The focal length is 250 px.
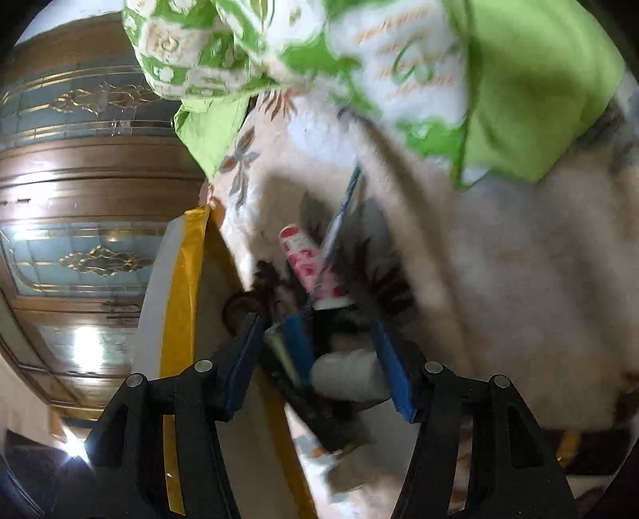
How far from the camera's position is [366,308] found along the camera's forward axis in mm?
138

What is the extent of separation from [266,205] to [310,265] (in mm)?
134

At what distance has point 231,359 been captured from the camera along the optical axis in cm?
8.3

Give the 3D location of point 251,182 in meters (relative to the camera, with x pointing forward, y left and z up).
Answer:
(0.305, 0.087, 0.104)

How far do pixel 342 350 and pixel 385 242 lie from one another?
0.291 feet

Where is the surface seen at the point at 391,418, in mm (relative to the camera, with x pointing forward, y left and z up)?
(138, -51, -107)

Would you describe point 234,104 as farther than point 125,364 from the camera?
No

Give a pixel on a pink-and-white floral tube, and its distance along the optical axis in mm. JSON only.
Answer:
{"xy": [310, 266], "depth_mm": 176}

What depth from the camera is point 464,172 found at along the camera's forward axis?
88 millimetres

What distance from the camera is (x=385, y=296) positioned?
0.15 metres

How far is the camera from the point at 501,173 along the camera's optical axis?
0.08m

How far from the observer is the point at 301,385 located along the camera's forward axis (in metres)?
0.20

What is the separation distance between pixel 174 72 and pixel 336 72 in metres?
0.15

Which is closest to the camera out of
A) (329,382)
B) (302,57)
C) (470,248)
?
(302,57)

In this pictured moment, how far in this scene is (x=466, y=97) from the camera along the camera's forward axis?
0.06 meters

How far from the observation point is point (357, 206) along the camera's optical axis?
6.54 inches

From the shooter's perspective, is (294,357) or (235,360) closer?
(235,360)

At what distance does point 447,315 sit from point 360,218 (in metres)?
0.09
